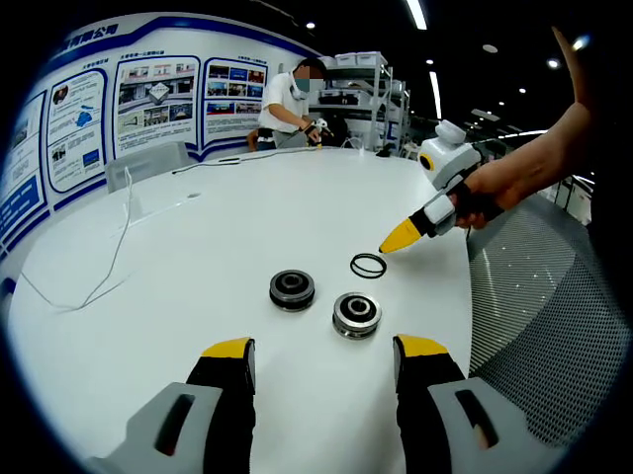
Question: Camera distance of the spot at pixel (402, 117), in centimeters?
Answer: 301.2 centimeters

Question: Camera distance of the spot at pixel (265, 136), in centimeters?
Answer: 145.8 centimeters

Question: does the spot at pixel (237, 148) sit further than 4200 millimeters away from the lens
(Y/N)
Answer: N

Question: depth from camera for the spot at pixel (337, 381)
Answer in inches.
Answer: 5.1 inches

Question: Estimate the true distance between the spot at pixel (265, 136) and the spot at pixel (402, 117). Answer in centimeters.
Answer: 277.8 centimeters

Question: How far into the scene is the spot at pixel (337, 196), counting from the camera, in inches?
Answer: 18.9 inches

